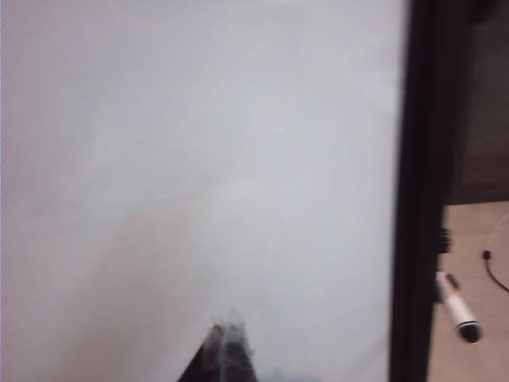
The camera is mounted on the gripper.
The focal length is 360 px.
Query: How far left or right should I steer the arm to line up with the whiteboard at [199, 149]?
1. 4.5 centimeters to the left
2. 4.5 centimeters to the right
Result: 1. 4.5 centimeters to the left
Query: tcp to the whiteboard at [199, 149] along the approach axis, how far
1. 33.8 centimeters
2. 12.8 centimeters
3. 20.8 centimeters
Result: 3. 20.8 centimeters
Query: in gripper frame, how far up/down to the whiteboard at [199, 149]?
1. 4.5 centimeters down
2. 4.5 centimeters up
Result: 1. 4.5 centimeters down
